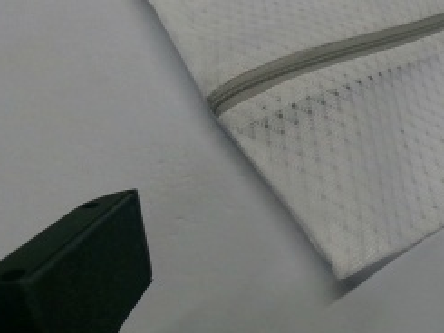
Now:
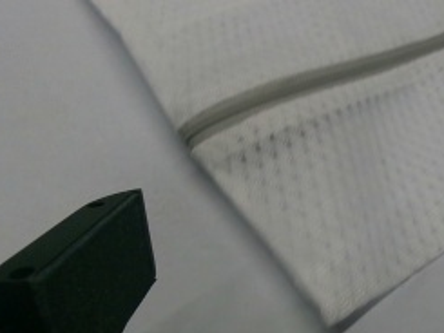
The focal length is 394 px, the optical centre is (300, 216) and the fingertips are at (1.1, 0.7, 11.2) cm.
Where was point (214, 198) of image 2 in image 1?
[238, 161]
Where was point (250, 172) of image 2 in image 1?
[273, 138]
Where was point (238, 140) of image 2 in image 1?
[262, 107]
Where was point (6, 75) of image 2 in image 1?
[51, 48]
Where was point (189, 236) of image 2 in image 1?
[214, 196]
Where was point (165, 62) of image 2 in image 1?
[195, 35]
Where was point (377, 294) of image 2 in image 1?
[388, 253]
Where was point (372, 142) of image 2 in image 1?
[391, 111]
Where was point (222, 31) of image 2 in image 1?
[250, 5]
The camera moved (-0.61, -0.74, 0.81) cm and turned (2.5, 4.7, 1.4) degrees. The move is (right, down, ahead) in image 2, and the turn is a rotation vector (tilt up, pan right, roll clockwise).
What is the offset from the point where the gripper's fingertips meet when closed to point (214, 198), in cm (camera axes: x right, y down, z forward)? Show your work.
Match in image 1: (238, 161)
Lens distortion: small
Without the rotation = (238, 161) rotated by (-2.5, -4.7, -1.4) degrees = (204, 180)
Parallax in y = 180 − 198 = -18 px
Pixels from centre = 180 − 216 = -36 px
Depth = (focal length × move down − pixels from centre × move ahead) ÷ parallax = (394 × (-0.74) − (-36) × 0.81) ÷ (-18) = (-291.56 − (-29.16)) ÷ (-18) = -262.4 ÷ (-18) = 14.6 cm
Right of the camera = (x − centre x) × depth ÷ focal length = (214 − 300) × 14.6 ÷ 394 = -3.2 cm
Down from the camera = (y − centre y) × depth ÷ focal length = (198 − 216) × 14.6 ÷ 394 = -0.7 cm
From the fingertips = (right, down, depth) − fingertips = (-3.2, -0.7, 14.6) − (1.1, 0.7, 11.2) = (-4.3, -1.4, 3.4) cm
Between the fingers? no
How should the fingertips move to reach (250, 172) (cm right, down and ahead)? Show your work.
Match in image 1: (273, 138)
Lens distortion: small
Without the rotation = (273, 138) rotated by (-2.5, -4.7, -1.4) degrees = (239, 156)
Parallax in y = 156 − 172 = -16 px
Pixels from centre = 156 − 216 = -60 px
Depth = (focal length × move down − pixels from centre × move ahead) ÷ parallax = (394 × (-0.74) − (-60) × 0.81) ÷ (-16) = (-291.56 − (-48.6)) ÷ (-16) = -242.96 ÷ (-16) = 15.2 cm
Right of the camera = (x − centre x) × depth ÷ focal length = (250 − 300) × 15.2 ÷ 394 = -1.9 cm
Down from the camera = (y − centre y) × depth ÷ focal length = (172 − 216) × 15.2 ÷ 394 = -1.7 cm
From the fingertips = (right, down, depth) − fingertips = (-1.9, -1.7, 15.2) − (1.1, 0.7, 11.2) = (-3.0, -2.4, 4.0) cm
Between the fingers? no
